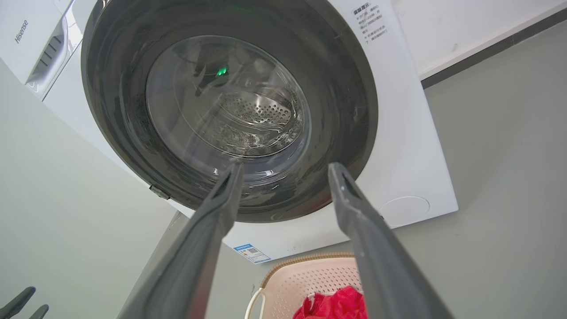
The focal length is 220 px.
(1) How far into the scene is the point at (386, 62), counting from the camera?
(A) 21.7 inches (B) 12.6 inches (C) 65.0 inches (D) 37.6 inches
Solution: B
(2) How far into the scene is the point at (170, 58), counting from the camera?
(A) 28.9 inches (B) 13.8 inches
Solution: B
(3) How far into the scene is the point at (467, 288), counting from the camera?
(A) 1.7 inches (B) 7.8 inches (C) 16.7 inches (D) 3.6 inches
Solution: C
